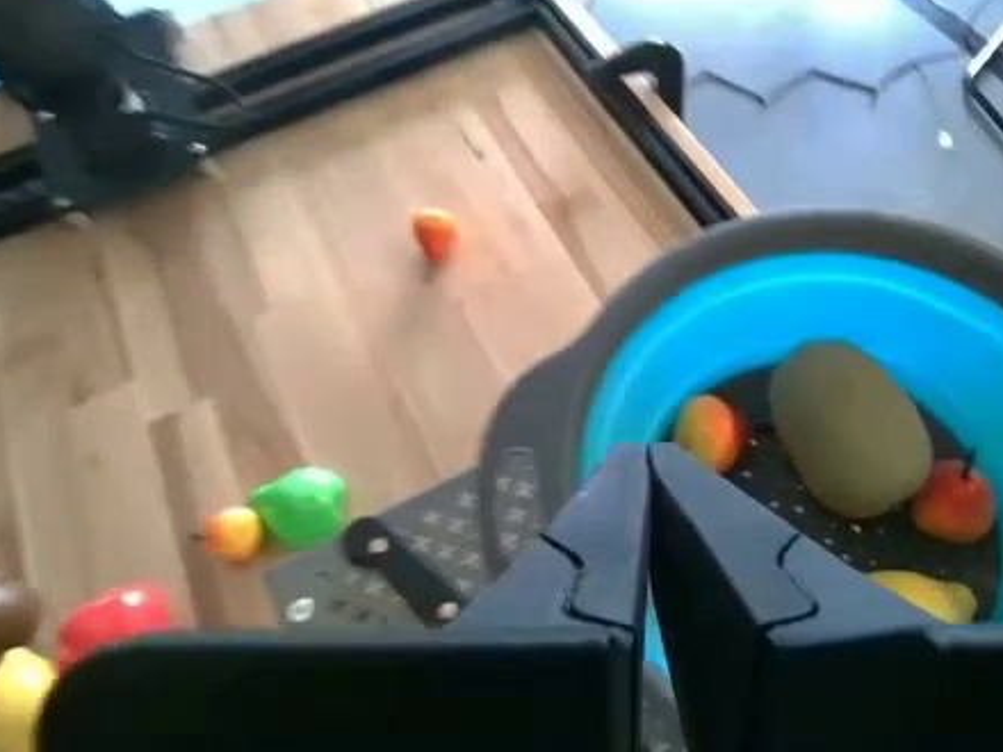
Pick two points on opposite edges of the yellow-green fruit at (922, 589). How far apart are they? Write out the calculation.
Physical size ≈ 3.6 cm
Endpoints: (878, 572), (975, 611)
Size in pixels = √((975 − 878)² + (611 − 572)²) = 105 px
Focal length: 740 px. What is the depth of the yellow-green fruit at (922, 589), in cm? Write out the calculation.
Distance = focal length × physical size ÷ size in pixels = 740 × 3.6 ÷ 105 = 25.4 cm
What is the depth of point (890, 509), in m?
0.271
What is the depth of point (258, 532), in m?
0.438
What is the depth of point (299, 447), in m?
0.477
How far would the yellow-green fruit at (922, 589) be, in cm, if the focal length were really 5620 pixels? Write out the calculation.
Distance = focal length × physical size ÷ size in pixels = 5620 × 3.6 ÷ 105 = 192.7 cm
